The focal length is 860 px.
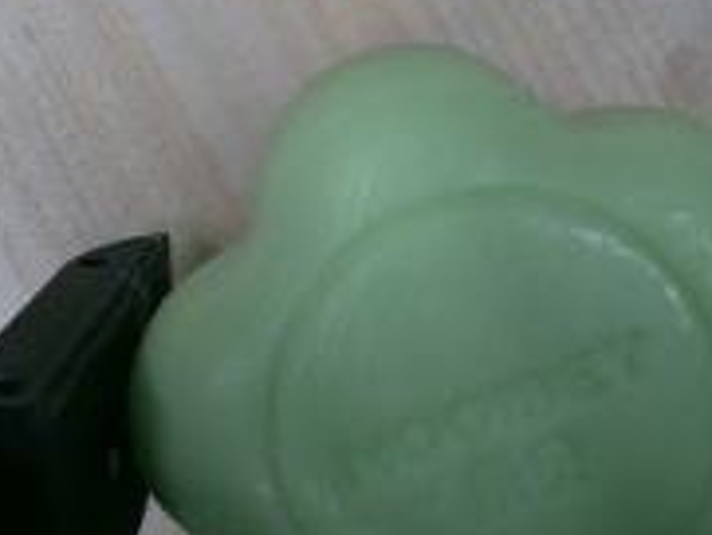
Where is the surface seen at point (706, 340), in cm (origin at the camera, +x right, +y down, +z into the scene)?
(2.6, 0.5, 6.3)

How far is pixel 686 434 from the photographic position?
63mm

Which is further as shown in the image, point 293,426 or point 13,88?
point 13,88

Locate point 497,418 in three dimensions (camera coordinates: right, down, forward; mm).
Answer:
(10, 11, 63)

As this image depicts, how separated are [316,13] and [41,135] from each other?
1.44 inches

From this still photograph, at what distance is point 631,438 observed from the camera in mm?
63

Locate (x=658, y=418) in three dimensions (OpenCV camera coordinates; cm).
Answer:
(2.2, 1.1, 6.3)

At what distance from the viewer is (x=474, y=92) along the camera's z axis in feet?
0.211

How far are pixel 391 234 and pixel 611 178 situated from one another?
1.7cm

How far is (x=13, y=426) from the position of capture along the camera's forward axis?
63 mm

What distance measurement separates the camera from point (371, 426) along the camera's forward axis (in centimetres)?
6.3

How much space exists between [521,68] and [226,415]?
60mm

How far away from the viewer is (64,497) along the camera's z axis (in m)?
0.067

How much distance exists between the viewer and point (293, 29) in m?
0.103

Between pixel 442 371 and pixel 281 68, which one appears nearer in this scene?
pixel 442 371

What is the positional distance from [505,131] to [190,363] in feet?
0.099

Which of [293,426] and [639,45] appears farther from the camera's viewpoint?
[639,45]

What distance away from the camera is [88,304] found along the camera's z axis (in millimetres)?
76

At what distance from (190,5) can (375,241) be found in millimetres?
54

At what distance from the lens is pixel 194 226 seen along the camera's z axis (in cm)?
10.6
